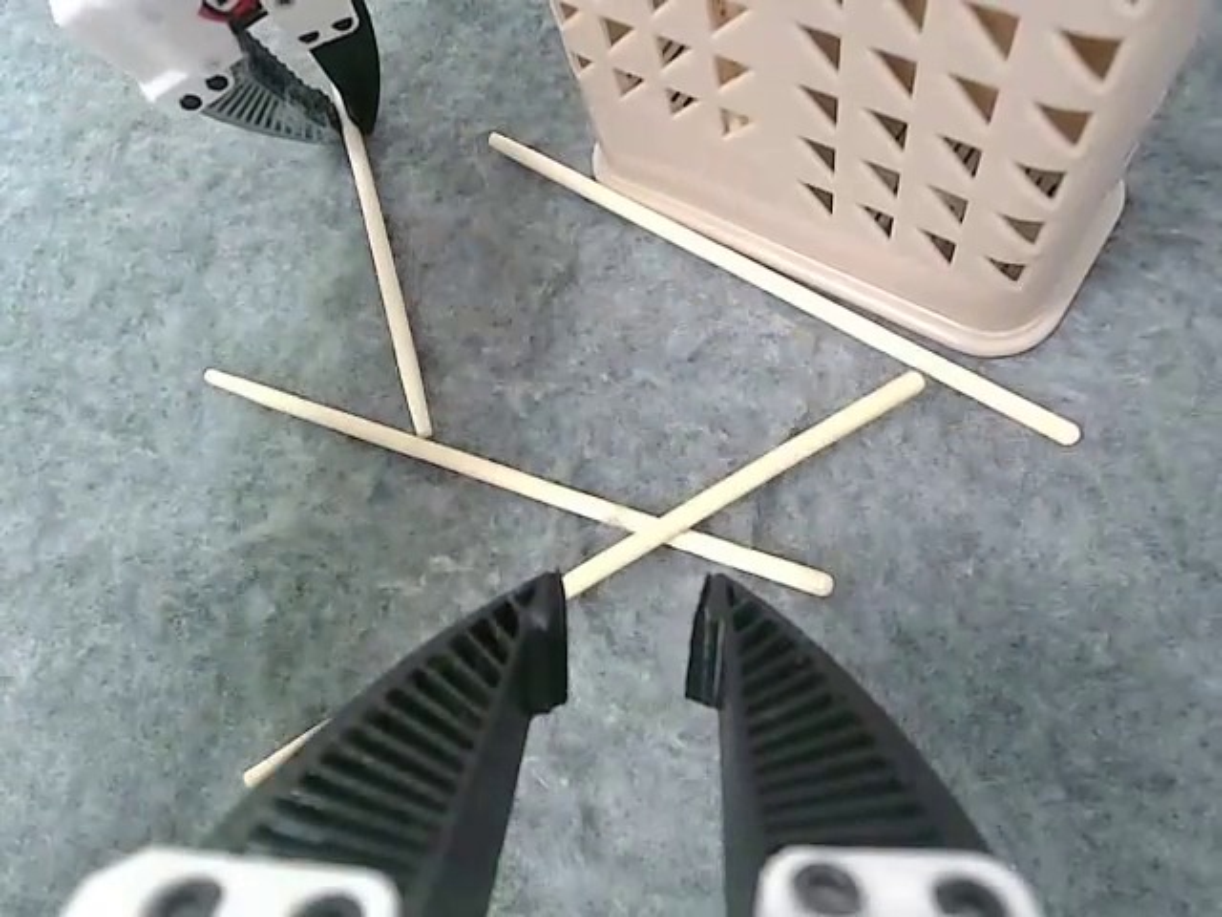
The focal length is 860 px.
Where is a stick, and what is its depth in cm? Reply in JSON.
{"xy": [1062, 430], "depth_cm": 20.9}
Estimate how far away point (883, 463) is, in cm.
21.6
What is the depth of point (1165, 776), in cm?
18.0
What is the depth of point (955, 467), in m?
0.212
